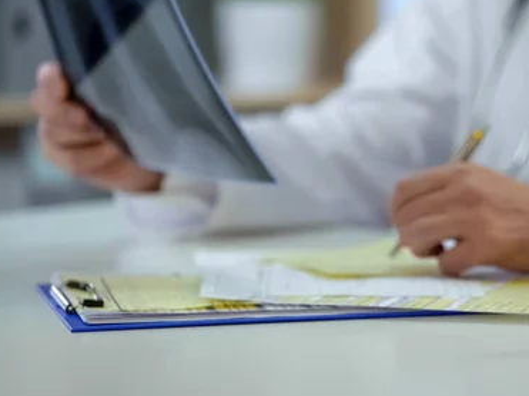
1. Is the clipboard at (x=183, y=312) nearer to the point the photo was taken from than the chest x-ray film?
Yes
2. depth from camera for the paper document at (x=409, y=291)
No need to be exact. Spell it out.
One hundred forty-five centimetres
3. Tell me the distance between the paper document at (x=409, y=291) and the clipboard at (x=183, y=312). No need to be exact. Spell it out.
Eighteen centimetres
4. In three-dimensional space, how far apart are the chest x-ray film at (x=141, y=67) and the blue clipboard at (x=221, y=322)? No need to be exact. Spell it out.
Thirty-four centimetres
5. I'd like the distance from the camera to the blue clipboard at (x=221, y=322). No need to be exact. Spell it out.
One hundred thirty-six centimetres
6. closer to camera: the surface at (x=76, y=20) or the surface at (x=476, y=3)?
The surface at (x=76, y=20)
7. Of the surface at (x=151, y=36) and the surface at (x=210, y=322), which one is farther from the camera?
The surface at (x=151, y=36)
